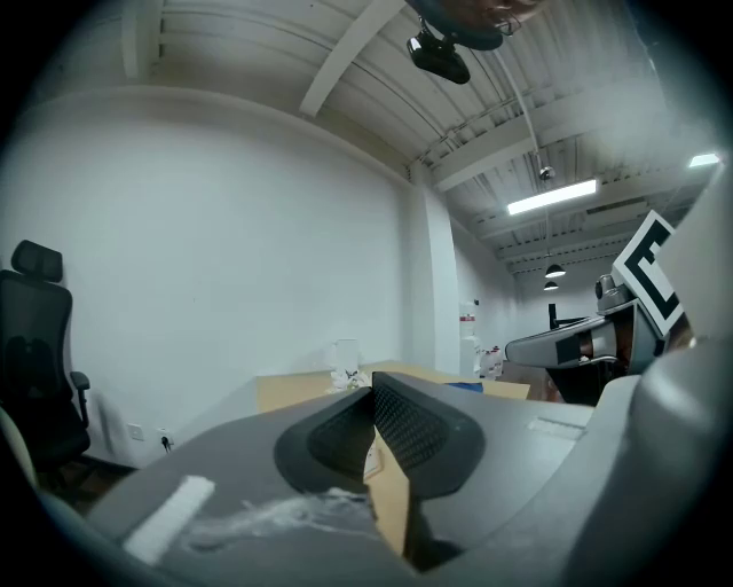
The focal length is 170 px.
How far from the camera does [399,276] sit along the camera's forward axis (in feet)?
5.118

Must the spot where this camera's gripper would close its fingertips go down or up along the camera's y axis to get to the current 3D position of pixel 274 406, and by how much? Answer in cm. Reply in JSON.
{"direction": "down", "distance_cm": 38.5}

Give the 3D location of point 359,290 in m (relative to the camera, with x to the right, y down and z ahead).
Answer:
(-0.061, 0.019, 1.265)

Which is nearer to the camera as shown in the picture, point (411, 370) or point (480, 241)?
point (411, 370)

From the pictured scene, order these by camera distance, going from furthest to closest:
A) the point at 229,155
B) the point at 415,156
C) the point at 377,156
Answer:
the point at 415,156, the point at 377,156, the point at 229,155

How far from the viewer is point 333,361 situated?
0.932 m

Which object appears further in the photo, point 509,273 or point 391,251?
point 509,273

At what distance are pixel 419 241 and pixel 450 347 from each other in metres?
1.084

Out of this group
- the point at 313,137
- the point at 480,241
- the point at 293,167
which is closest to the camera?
the point at 293,167

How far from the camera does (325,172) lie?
1.206 metres

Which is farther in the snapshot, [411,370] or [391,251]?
[391,251]

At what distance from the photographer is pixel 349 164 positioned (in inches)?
54.06

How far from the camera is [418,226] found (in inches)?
65.60

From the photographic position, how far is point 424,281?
61.00 inches

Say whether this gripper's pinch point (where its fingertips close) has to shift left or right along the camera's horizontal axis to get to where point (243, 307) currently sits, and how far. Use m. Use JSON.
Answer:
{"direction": "left", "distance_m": 0.659}

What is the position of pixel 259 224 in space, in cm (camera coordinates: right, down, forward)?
(-63.2, -37.5, 88.3)

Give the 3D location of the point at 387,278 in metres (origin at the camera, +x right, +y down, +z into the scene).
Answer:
(0.174, -0.086, 1.465)

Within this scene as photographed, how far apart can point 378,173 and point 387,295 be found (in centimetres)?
126.1

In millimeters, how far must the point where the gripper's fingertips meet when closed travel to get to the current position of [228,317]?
959

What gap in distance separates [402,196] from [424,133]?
74.5cm

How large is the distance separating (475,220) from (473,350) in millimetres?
2543

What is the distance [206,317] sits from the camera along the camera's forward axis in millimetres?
671

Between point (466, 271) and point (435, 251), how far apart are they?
138.1 centimetres

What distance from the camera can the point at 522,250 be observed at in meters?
3.516

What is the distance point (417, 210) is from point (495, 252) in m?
3.757

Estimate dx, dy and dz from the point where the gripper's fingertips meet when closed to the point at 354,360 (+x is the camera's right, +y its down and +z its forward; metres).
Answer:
(-0.083, 0.373, 0.857)

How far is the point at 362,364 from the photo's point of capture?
3.930 feet
